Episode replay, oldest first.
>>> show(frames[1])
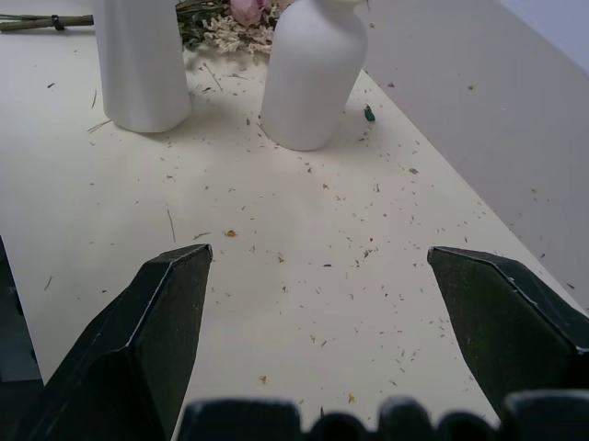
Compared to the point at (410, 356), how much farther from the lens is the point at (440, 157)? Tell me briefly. My estimate is 13 cm.
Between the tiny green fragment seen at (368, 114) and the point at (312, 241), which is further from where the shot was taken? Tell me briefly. The tiny green fragment seen at (368, 114) is more distant.
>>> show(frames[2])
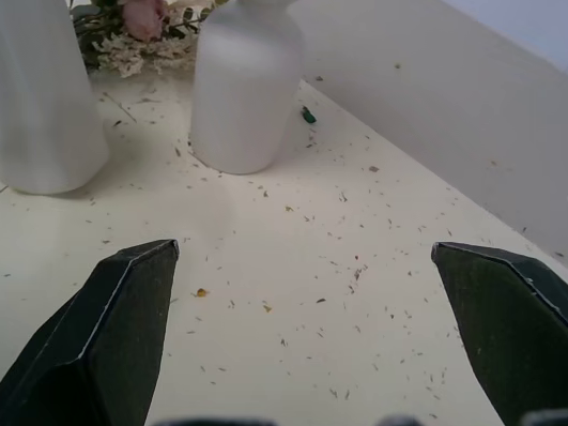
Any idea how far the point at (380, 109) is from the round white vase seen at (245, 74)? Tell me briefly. I get 23 cm.
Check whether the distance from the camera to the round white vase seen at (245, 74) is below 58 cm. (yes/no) Yes.
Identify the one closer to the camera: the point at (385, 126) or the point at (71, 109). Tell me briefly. Looks like the point at (71, 109).
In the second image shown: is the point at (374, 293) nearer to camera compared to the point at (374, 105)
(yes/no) Yes.
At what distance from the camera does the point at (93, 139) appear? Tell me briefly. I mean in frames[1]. Maybe 31 cm.
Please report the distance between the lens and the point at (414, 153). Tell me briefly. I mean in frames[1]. Looks like 40 cm.
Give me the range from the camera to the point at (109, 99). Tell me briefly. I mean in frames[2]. That's 36 cm.
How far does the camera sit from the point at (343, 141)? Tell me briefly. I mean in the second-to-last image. 38 cm or so.
